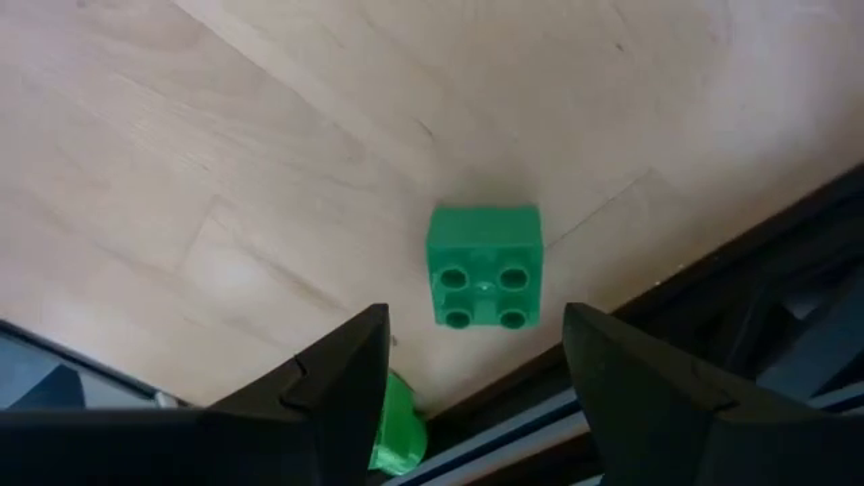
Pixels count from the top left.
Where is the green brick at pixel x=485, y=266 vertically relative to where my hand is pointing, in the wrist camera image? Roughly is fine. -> 1 cm up
